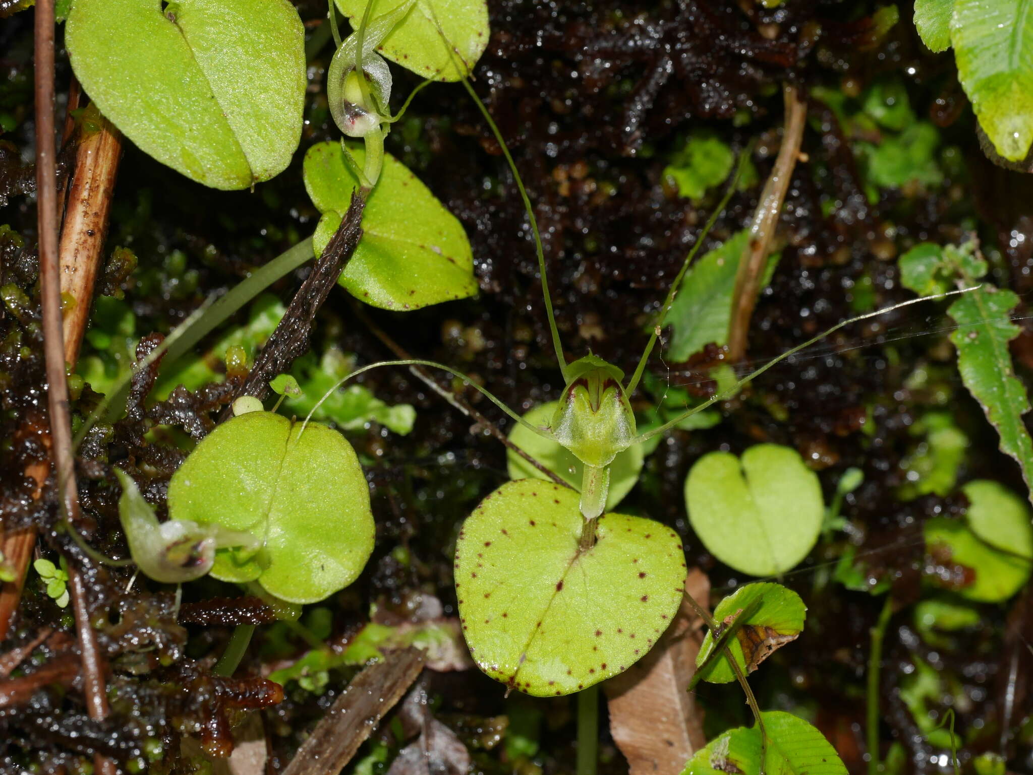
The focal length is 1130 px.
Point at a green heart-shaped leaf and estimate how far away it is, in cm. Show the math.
Position in the image: (562, 588)
Edges: (457, 576), (680, 603)
Apparent span = √((680 - 457)² + (603 - 576)²) = 225 px
Physical span ≈ 2.0 cm
Distance = focal length × physical span / apparent span = 1130 × 2.0 / 225 = 10.0 cm
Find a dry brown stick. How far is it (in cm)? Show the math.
Position in the image: (765, 224)
Edges: (730, 358), (797, 88)
Apparent span = √((797 - 730)² + (358 - 88)²) = 278 px
Physical span ≈ 3.1 cm
Distance = focal length × physical span / apparent span = 1130 × 3.1 / 278 = 12.6 cm
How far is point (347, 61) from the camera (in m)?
0.100
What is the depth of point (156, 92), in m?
0.096
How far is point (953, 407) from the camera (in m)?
0.133
